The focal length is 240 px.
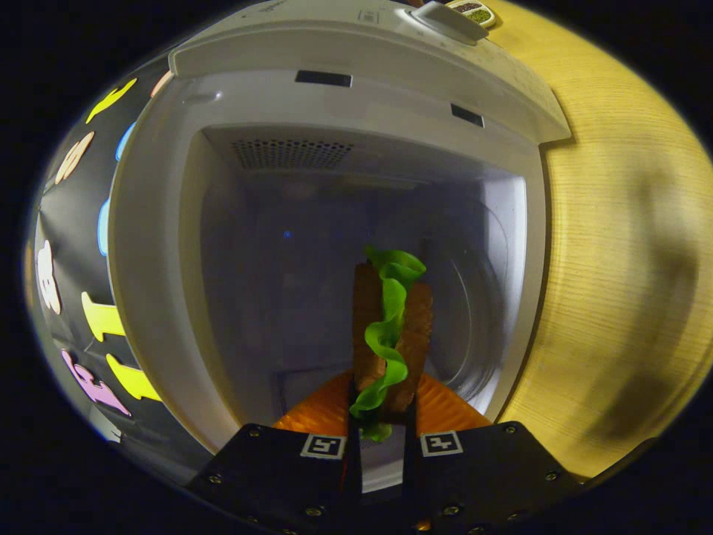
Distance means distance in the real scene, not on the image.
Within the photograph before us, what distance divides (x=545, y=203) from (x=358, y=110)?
158mm

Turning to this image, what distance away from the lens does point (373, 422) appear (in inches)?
3.60

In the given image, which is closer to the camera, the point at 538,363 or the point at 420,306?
the point at 420,306

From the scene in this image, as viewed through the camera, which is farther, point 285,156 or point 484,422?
point 285,156

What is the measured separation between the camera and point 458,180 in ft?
0.484

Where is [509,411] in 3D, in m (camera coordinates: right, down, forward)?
(0.155, 0.172, 0.167)

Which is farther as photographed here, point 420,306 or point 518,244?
point 518,244

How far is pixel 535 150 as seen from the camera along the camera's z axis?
11.0 centimetres

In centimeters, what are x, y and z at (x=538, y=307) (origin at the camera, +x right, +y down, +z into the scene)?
(14.8, 3.7, 15.1)

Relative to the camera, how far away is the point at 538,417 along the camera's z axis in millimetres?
129

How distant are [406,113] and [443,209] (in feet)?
0.378

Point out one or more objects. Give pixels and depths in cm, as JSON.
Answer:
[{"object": "microwave oven", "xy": [356, 104], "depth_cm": 7.3}, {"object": "sandwich", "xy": [389, 327], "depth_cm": 9.7}]

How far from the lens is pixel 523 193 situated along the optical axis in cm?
11.5

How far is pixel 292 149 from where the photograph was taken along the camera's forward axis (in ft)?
0.314

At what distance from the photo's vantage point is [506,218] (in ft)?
0.429

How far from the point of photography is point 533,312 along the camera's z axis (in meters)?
0.138

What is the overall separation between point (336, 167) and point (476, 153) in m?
0.081

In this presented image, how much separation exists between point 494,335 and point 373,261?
114 mm
